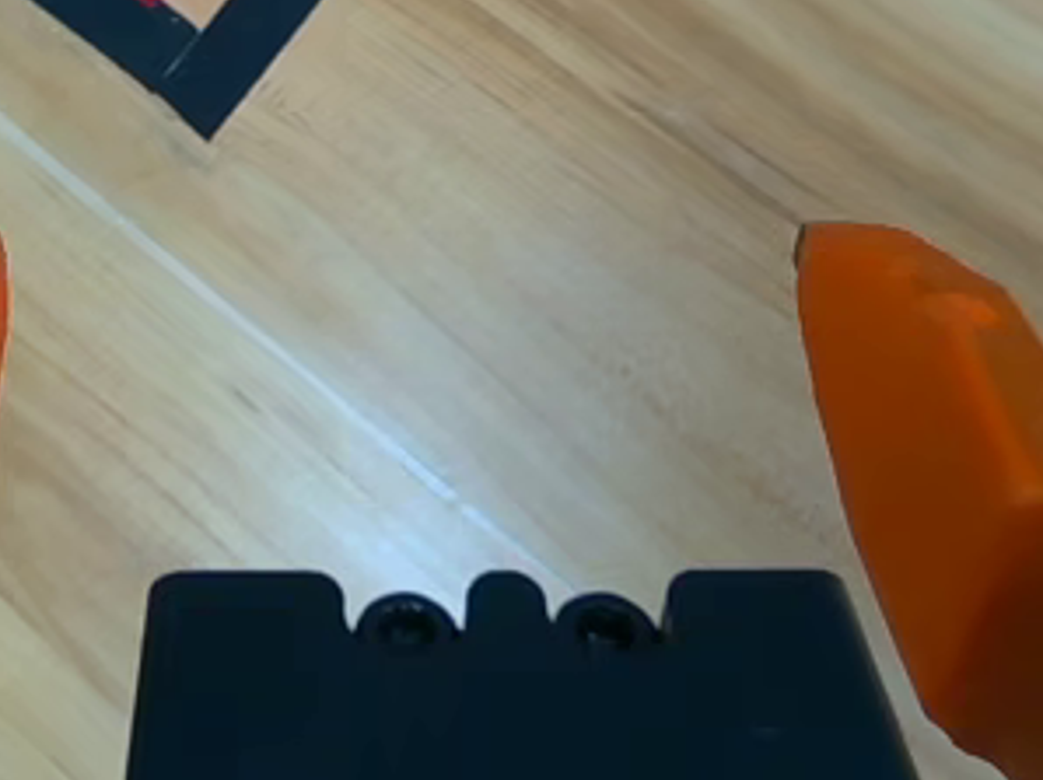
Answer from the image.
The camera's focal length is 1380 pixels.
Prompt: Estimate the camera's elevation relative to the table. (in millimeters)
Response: 318 mm

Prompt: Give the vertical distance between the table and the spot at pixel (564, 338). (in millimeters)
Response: 0 mm

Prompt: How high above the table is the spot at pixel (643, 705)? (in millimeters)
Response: 238 mm

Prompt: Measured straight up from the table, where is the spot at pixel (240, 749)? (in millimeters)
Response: 245 mm

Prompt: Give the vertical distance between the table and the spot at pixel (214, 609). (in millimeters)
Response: 238 mm

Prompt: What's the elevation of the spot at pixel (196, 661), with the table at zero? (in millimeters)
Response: 241 mm

